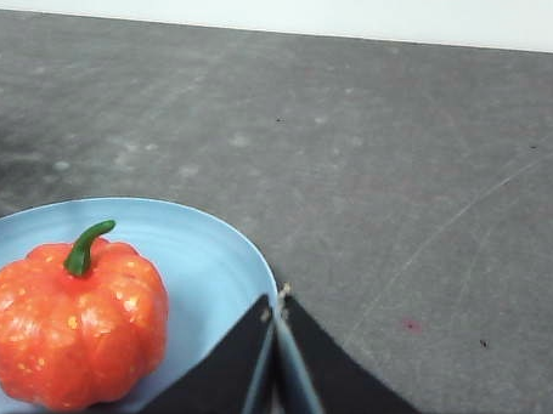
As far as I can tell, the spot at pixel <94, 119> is 0.51m from the camera.
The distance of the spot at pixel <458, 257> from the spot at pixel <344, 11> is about 0.48m.
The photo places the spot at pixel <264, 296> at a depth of 0.13m.
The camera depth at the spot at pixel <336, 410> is 0.08m.
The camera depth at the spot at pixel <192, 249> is 0.33m.
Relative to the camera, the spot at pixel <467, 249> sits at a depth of 0.35m.
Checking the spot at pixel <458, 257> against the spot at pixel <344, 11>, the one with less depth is the spot at pixel <458, 257>.
